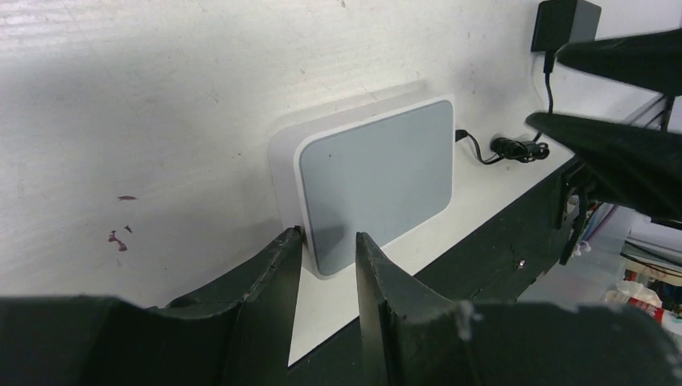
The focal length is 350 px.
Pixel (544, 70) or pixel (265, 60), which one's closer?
pixel (265, 60)
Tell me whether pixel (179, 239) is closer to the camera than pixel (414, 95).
yes
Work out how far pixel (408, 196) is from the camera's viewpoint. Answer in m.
approx. 0.179m
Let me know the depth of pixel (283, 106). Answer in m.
approx. 0.149m
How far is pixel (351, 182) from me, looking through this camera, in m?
approx. 0.152m
